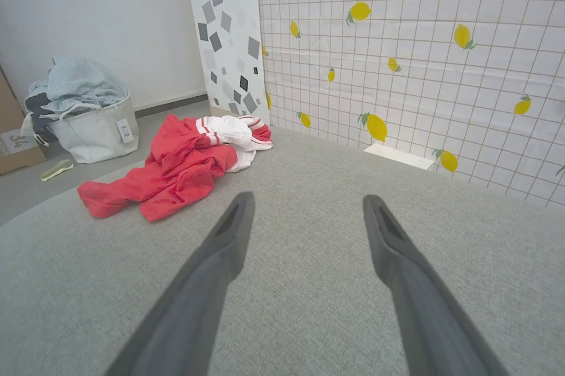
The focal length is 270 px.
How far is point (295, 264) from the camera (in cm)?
24.5
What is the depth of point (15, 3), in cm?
121.7
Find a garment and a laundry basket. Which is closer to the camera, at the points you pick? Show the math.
Garment: pixel (189, 159), depth ~ 35.5 cm
Laundry basket: pixel (97, 134), depth ~ 126.8 cm
Compare the depths: 35.5 < 126.8
Closer to the camera: garment
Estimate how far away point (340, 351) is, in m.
0.182
